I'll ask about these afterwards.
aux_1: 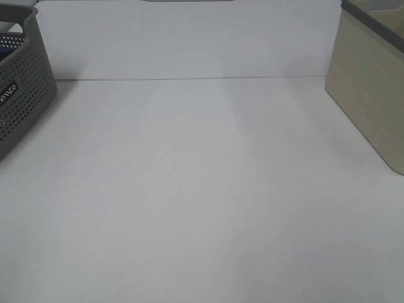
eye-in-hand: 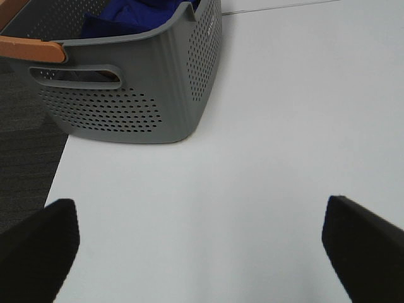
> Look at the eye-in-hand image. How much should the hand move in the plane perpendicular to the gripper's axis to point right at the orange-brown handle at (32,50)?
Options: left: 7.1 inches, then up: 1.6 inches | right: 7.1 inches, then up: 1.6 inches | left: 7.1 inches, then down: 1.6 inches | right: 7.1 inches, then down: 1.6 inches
left: 7.1 inches, then up: 1.6 inches
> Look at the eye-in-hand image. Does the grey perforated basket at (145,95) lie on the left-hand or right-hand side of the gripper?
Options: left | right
left
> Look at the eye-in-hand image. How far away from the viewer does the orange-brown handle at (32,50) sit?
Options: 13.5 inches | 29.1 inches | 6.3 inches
13.5 inches
